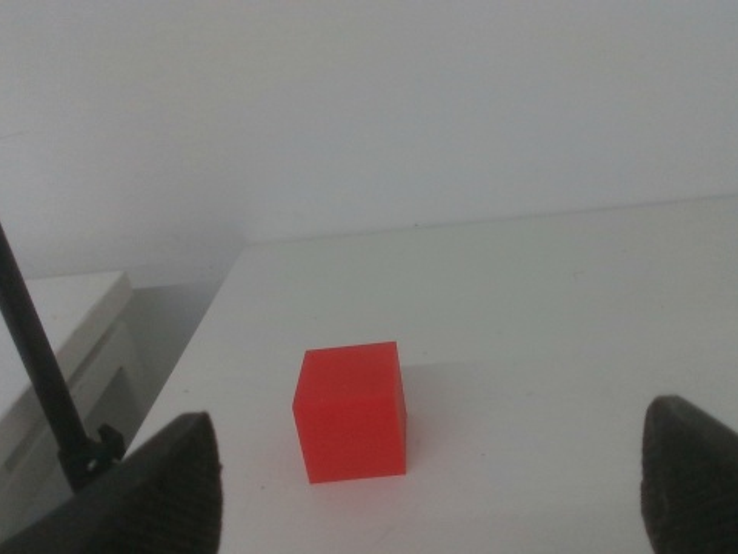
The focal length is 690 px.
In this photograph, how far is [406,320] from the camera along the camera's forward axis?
509 millimetres

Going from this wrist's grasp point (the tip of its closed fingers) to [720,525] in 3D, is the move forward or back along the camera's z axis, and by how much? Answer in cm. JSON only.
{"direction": "back", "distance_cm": 3.0}

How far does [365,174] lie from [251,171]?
0.102m

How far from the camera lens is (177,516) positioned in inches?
3.97

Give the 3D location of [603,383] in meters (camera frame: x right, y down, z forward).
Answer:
(0.139, 0.063, 0.403)

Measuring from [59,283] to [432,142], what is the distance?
36.0cm

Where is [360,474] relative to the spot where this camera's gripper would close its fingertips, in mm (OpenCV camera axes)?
(-17, 73, 243)

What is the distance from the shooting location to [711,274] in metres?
0.497

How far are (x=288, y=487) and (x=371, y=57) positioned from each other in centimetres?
36.4

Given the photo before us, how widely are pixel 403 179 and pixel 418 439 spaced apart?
0.986ft

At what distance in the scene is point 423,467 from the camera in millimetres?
366

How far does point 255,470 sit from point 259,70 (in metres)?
0.349

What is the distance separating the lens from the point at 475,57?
1.886 ft

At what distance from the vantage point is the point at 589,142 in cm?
60.2

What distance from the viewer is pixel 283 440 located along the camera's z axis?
40.4 centimetres

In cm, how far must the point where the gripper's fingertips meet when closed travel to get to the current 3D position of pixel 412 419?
29.1

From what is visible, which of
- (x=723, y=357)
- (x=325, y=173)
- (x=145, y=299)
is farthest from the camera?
(x=145, y=299)

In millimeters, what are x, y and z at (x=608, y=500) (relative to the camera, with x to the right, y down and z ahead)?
(113, 106, 323)

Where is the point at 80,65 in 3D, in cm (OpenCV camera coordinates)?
(-24.0, -17.7, 60.6)

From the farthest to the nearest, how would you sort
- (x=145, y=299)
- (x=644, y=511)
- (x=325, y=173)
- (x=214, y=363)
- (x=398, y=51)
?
(x=145, y=299)
(x=325, y=173)
(x=398, y=51)
(x=214, y=363)
(x=644, y=511)

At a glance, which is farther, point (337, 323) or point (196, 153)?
point (196, 153)

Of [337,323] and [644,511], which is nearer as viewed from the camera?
[644,511]

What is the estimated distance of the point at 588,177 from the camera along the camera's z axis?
0.616 meters

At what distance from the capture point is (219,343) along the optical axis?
524mm

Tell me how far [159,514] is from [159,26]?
56.3cm

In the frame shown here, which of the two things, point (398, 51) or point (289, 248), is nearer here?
point (398, 51)

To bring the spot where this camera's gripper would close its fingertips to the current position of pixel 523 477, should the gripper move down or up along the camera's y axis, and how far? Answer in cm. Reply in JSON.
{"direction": "down", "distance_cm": 7.2}
